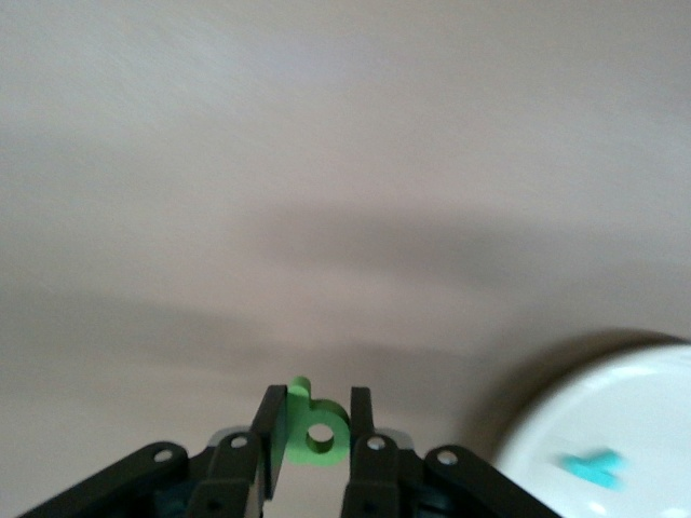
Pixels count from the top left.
Query: Guess how far the surface at x=415, y=351 is from the lens. In centimetres, please.
Result: 23.7 cm
Query: I'd like to know the distance between the surface at x=661, y=269 and the surface at x=159, y=155. In centimetres, please.
Result: 27.4 cm
Query: So is the surface at x=252, y=69 further from the camera than 10 cm, would you say? (Y/N)
Result: Y
Query: Which is more close to camera, the surface at x=27, y=440 or the surface at x=159, y=155?
Result: the surface at x=159, y=155
Query: At what distance from the camera does the surface at x=661, y=269 appear in centimetres?
Result: 22.9 cm
